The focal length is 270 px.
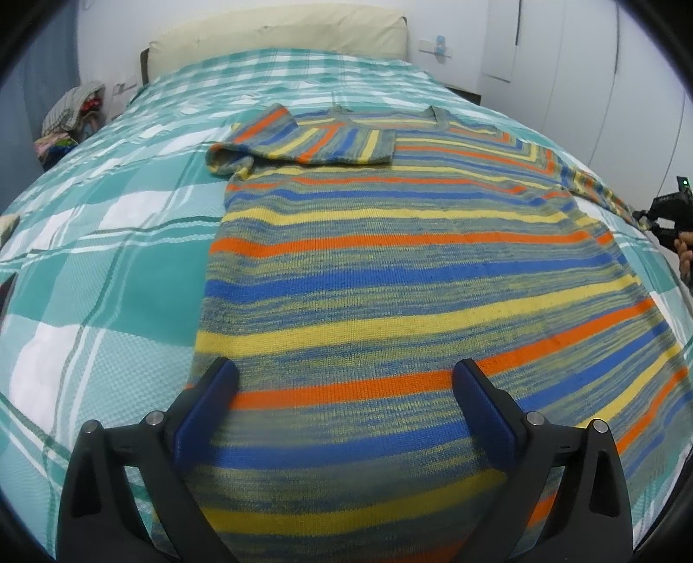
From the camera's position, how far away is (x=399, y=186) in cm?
19.8

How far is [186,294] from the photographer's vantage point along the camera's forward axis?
127mm

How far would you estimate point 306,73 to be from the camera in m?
0.95

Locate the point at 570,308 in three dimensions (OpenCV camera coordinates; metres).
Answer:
(0.142, 0.014, 0.122)

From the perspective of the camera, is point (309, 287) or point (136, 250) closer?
point (309, 287)

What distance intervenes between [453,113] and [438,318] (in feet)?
1.62

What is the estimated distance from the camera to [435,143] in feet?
0.91

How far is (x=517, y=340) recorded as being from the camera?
11.1cm

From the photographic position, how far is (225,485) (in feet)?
0.23

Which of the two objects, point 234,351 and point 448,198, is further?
point 448,198

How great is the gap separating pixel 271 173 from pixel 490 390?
22.1cm

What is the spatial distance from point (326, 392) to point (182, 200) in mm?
207

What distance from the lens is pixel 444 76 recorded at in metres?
1.38

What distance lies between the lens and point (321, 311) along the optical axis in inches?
4.70

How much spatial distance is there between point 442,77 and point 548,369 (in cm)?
211.0

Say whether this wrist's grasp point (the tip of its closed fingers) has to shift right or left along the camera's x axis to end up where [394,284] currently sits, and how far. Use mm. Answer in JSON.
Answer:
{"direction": "right", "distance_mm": 25}

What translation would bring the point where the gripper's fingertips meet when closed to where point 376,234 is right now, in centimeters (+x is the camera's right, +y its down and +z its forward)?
(1.9, -6.5, 2.3)

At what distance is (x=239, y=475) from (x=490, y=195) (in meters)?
0.26

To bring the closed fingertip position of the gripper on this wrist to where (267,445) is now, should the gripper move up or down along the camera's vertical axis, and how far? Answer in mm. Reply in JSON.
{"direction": "down", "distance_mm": 24}

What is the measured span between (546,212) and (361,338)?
0.22 metres

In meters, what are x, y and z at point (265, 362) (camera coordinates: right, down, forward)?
(-0.032, 0.031, 0.105)

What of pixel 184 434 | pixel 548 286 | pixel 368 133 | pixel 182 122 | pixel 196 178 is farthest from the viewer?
pixel 182 122

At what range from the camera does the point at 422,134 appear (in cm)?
29.3

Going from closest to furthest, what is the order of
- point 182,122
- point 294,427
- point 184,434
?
point 184,434 < point 294,427 < point 182,122

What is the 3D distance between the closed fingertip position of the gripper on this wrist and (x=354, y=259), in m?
0.05

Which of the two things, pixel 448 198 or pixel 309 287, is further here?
pixel 448 198

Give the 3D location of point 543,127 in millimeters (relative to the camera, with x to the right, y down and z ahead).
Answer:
(1102, -874, 963)
